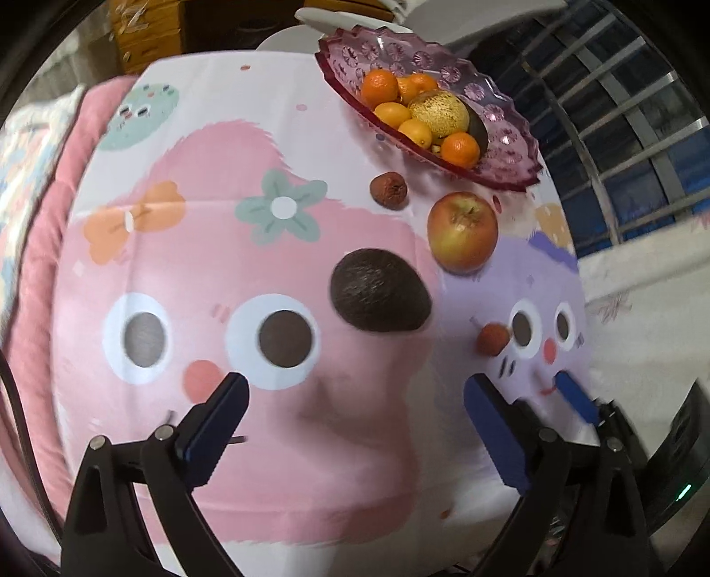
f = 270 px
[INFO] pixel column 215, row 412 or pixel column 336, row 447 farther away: Pixel column 336, row 447
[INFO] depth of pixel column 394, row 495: 19 centimetres
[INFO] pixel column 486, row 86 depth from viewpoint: 26 centimetres
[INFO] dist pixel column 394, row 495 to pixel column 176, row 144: 37 centimetres
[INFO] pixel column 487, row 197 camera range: 28 centimetres
